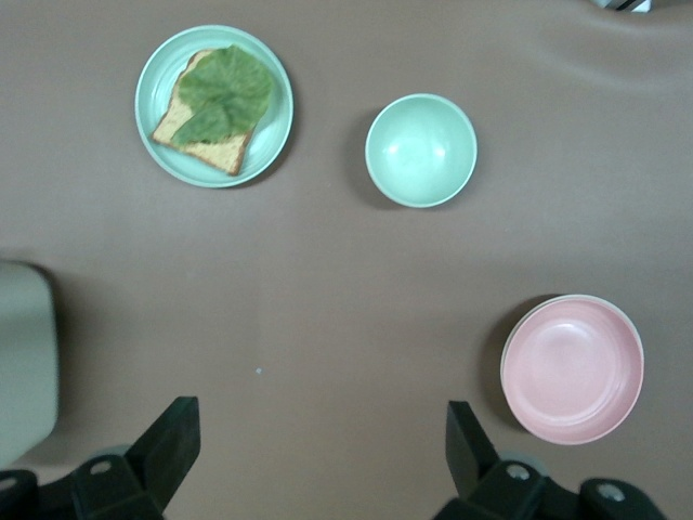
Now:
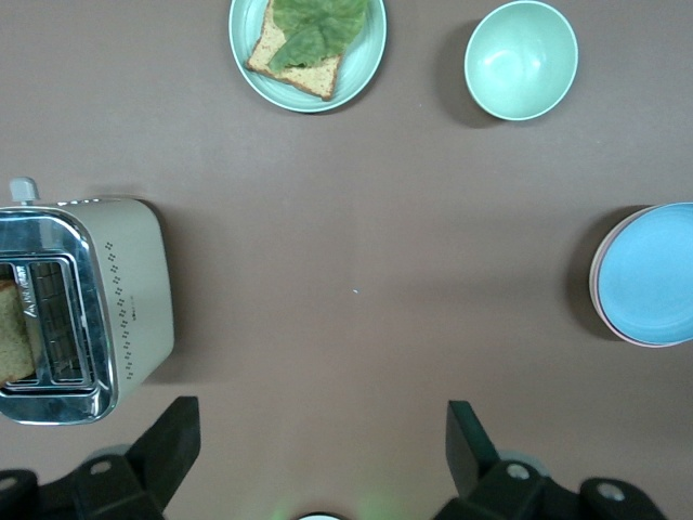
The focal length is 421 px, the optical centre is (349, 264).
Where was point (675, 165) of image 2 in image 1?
[582, 255]
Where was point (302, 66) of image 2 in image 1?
[207, 142]
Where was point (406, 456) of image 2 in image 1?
out of view
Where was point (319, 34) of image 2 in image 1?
[224, 112]
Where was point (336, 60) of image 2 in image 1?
[242, 137]
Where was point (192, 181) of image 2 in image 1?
[91, 249]
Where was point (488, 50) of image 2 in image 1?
[393, 137]
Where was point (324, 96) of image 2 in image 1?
[229, 172]
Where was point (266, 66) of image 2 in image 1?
[170, 140]
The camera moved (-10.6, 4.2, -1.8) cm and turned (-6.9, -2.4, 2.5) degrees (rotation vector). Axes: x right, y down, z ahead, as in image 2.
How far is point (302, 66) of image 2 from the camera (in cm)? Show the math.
In image 1: (207, 142)
Lens distortion: small
Without the rotation = (207, 142) rotated by (6.9, 2.4, -2.5) degrees = (214, 93)
Shift in x = 214 - 302 = -88 px
Pixels from centre = 214 - 349 = -135 px
Depth = (focal length × move right - pixels from centre × move ahead) / shift = (421 × (-10.6) - (-135) × (-1.8)) / (-88) = (-4462.6 - 243) / (-88) = -4705.6 / (-88) = 53.5 cm
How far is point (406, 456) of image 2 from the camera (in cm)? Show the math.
In image 1: out of view, so can't triangulate
Estimated depth ≈ 67.2 cm
